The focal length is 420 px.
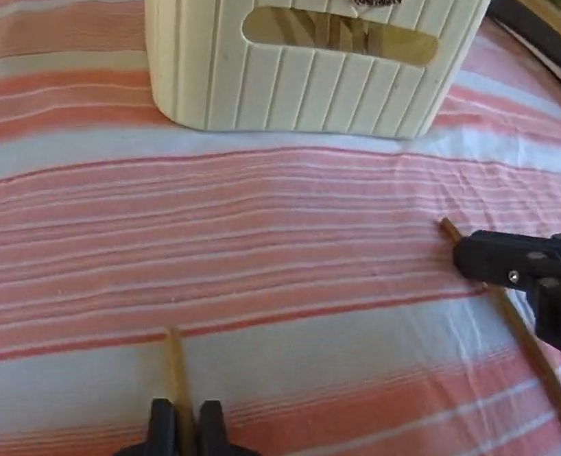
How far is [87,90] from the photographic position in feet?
0.645

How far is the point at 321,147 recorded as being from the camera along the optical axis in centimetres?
20.5

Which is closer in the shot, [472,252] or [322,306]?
[322,306]

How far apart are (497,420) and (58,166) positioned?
20.8 cm

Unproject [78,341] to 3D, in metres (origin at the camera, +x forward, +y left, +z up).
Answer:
(0.119, 0.063, -0.035)

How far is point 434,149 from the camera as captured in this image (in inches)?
9.24

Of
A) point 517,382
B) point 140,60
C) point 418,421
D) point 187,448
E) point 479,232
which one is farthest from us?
point 140,60

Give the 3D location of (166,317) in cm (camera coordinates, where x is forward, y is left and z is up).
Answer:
(13.2, 3.7, -2.9)

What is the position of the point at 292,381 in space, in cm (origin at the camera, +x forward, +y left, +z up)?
(12.9, -0.5, -4.8)

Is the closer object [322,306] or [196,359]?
[196,359]

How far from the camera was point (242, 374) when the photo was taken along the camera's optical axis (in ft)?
0.416

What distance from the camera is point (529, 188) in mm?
246

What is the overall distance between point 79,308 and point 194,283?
4.0 centimetres

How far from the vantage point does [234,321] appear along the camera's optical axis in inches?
5.41

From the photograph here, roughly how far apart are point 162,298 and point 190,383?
0.102ft

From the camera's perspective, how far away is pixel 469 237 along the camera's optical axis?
0.581 ft

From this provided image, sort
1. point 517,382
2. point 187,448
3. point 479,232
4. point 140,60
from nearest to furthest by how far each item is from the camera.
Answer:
point 187,448 → point 517,382 → point 479,232 → point 140,60

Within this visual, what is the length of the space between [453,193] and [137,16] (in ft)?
0.759

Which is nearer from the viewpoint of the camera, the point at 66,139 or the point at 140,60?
the point at 66,139

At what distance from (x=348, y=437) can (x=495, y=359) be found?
7.9cm

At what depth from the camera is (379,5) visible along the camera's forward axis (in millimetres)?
159

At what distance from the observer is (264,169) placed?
18.5cm

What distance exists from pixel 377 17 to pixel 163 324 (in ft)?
0.498
